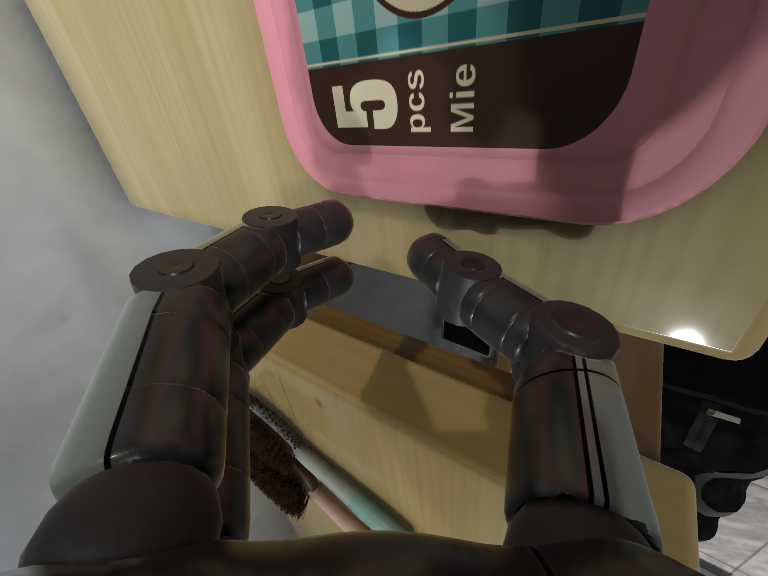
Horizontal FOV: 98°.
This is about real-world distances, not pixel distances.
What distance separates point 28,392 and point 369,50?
0.425m

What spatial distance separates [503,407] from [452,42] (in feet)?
0.632

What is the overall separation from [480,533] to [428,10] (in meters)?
0.265

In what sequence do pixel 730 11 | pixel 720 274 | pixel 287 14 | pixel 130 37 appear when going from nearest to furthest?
pixel 730 11, pixel 720 274, pixel 287 14, pixel 130 37

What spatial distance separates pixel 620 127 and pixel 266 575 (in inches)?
4.24

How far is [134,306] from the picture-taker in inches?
2.48

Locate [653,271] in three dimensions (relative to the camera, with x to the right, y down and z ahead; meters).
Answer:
(0.083, -0.005, 0.104)

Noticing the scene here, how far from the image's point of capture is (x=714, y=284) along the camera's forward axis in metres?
0.096

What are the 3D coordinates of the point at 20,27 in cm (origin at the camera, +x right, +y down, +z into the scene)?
(-28.1, -20.1, 25.9)

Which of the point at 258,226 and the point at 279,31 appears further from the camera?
the point at 279,31

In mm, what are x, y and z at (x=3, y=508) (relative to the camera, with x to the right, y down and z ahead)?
(-362, 210, 319)

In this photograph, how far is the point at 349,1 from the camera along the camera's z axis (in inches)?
4.08

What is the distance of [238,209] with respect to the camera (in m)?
0.223

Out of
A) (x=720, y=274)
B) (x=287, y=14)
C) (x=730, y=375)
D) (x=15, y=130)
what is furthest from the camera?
(x=730, y=375)

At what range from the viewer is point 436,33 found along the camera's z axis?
94 millimetres

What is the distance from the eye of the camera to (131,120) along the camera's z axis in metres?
0.247

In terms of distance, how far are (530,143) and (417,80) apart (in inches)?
1.57

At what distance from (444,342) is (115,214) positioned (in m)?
1.046

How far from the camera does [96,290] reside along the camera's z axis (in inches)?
13.31

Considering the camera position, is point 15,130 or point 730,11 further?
point 15,130

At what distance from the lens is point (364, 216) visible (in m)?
0.161

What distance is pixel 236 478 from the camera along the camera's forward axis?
0.064 metres

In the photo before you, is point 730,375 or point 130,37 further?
point 730,375
